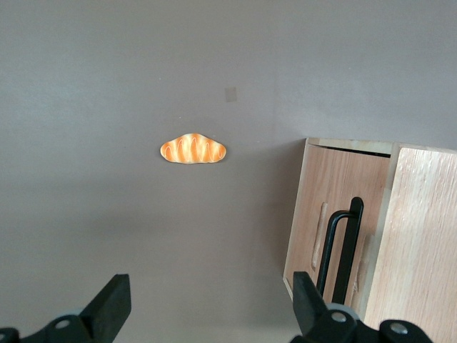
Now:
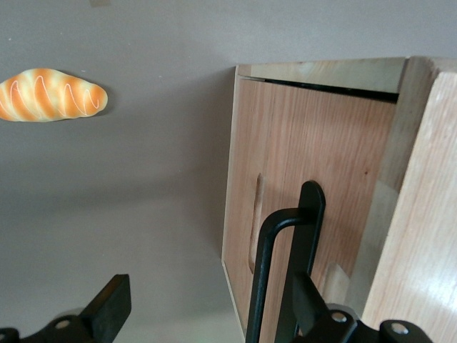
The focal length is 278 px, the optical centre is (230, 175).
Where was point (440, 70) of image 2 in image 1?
[402, 147]
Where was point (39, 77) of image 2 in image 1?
[194, 138]
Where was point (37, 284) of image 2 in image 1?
[154, 273]
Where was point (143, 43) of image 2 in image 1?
[251, 122]
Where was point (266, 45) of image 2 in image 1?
[327, 126]
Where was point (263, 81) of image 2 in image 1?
[328, 148]
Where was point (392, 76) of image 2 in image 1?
[389, 148]
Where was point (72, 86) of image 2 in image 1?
[209, 144]
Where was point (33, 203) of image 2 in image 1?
[167, 214]
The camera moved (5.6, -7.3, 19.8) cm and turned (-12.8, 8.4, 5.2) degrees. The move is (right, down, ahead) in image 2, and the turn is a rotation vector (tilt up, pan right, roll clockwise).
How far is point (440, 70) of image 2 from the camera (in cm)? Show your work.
In image 1: (402, 147)
Lens distortion: small
Without the rotation = (402, 147) rotated by (12.8, -8.4, -5.2) degrees = (351, 73)
Parallax in x = 351 - 440 = -89 px
Pixels from centre = 351 - 230 = 121 px
Depth = (focal length * move right - pixels from centre * move ahead) / parallax = (278 * 5.6 - 121 * 19.8) / (-89) = (1556.8 - 2395.8) / (-89) = -839 / (-89) = 9.4 cm
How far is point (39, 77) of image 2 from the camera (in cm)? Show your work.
In image 1: (194, 138)
Lens distortion: small
Without the rotation = (194, 138) rotated by (12.8, -8.4, -5.2) degrees = (141, 75)
Parallax in x = 141 - 39 = 102 px
Pixels from centre = 141 - 230 = -89 px
Depth = (focal length * move right - pixels from centre * move ahead) / parallax = (278 * 5.6 - (-89) * 19.8) / 102 = (1556.8 - (-1762.2)) / 102 = 3319 / 102 = 32.5 cm
